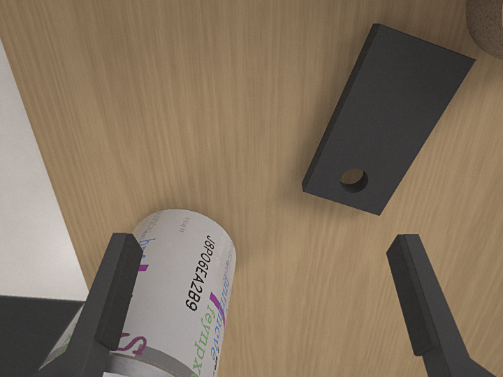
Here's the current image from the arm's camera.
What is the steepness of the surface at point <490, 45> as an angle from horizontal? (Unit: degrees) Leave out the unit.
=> 85
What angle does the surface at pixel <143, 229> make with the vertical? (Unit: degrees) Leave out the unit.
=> 0
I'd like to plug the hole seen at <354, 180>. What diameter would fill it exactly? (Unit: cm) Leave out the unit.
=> 1.6
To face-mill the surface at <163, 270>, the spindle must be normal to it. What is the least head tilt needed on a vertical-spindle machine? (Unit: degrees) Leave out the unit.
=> 90
